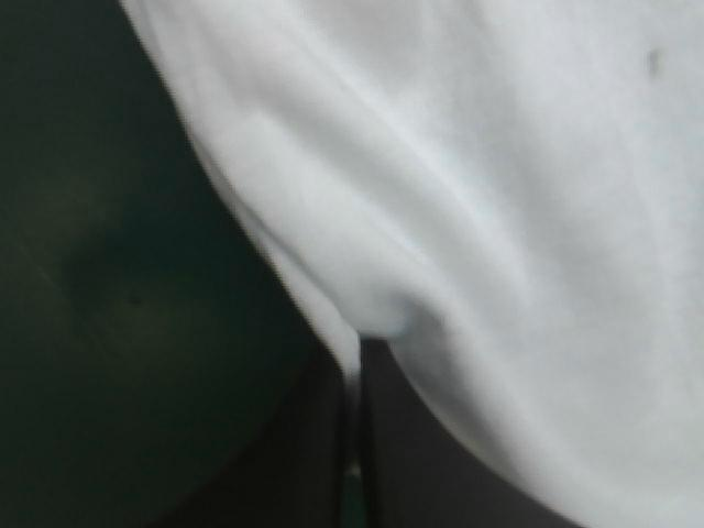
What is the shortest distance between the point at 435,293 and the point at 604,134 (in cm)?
4.6

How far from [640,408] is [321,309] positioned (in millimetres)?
80

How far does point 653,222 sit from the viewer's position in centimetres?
11.5

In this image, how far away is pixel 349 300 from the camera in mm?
107

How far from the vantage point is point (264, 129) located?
0.316ft

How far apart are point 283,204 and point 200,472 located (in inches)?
2.54

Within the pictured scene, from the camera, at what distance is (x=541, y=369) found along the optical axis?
0.120m

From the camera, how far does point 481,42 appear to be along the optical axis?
0.099m

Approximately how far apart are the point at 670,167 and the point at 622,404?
0.178 feet

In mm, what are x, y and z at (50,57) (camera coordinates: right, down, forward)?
(-48, -29, 89)

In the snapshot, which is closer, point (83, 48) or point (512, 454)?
point (83, 48)

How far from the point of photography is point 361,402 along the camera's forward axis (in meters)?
0.101

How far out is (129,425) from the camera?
0.114m

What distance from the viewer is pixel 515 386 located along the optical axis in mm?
119

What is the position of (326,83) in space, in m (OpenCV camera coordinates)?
(-0.004, -0.027, 0.096)

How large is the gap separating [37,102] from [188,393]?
0.201ft

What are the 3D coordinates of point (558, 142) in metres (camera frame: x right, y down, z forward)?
(0.041, -0.018, 0.106)

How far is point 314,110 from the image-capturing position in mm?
96

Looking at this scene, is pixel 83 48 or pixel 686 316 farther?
pixel 686 316

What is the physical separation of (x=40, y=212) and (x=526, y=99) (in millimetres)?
91
